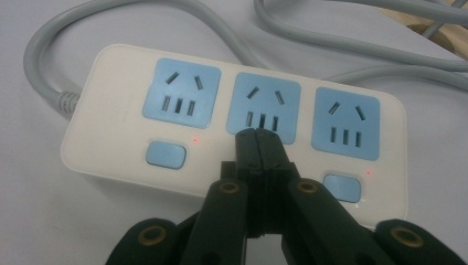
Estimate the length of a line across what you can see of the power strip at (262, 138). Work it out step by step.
Actual size ≈ 16.3 cm
Opposite edges: (78, 105), (405, 164)
Size in the image = √((405 − 78)² + (164 − 105)²) = 332 px
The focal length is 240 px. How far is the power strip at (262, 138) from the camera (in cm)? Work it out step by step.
Distance from the camera = focal length × actual size ÷ size in the image = 240 × 16.3 ÷ 332 = 11.8 cm
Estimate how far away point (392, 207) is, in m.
0.111
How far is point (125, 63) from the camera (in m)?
0.125
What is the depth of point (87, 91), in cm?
12.0
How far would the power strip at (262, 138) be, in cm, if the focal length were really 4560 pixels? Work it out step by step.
Distance from the camera = focal length × actual size ÷ size in the image = 4560 × 16.3 ÷ 332 = 223.9 cm
